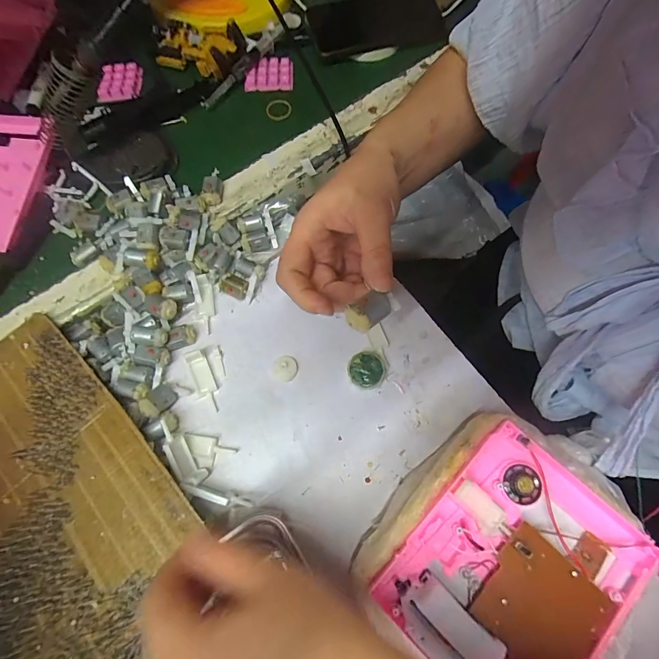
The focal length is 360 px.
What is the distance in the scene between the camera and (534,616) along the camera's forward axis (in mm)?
249

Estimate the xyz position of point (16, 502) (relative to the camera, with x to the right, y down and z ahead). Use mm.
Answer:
(-240, 133, 278)

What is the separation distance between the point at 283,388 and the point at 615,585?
0.943 feet

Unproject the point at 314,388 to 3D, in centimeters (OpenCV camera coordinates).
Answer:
(-1.4, 5.5, 33.8)

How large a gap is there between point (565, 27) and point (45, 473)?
0.483m

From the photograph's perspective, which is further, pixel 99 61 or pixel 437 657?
pixel 99 61

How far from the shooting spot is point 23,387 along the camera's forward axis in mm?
308

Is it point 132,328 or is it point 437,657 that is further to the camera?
point 132,328

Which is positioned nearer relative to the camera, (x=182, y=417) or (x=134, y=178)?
(x=182, y=417)

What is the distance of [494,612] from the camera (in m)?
0.249

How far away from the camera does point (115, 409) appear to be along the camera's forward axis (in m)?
0.302

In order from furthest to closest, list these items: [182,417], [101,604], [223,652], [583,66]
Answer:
[182,417] > [101,604] > [583,66] > [223,652]

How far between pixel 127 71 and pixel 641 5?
1.695 ft

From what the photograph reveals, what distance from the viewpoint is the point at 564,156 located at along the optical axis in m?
0.234

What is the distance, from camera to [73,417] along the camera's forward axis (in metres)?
0.300

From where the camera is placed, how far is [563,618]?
247mm

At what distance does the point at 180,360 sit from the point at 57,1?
0.496 metres

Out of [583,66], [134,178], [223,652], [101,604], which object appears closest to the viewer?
[223,652]

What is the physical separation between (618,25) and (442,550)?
13.21 inches

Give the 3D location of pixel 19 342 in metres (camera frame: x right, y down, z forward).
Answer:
(-0.276, 0.011, 0.324)

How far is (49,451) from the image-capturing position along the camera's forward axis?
0.291 m

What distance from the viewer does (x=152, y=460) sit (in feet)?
0.929

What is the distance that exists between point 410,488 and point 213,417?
18.0cm
